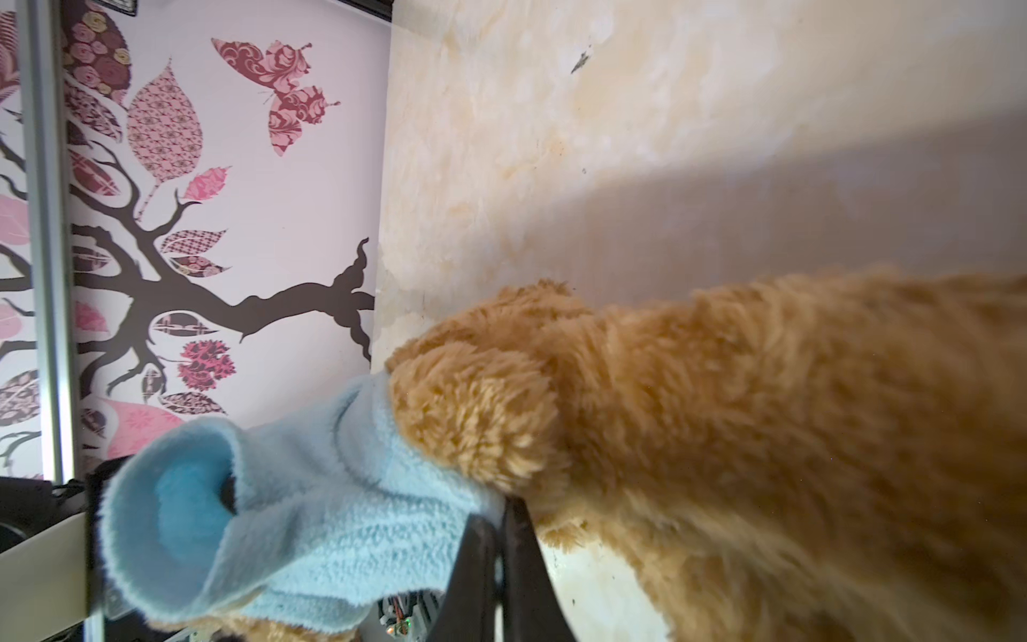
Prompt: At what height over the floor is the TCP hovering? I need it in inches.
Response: 3.5 inches

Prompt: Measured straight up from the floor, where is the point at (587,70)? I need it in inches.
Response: 0.0 inches

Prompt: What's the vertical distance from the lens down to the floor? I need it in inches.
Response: 5.4 inches

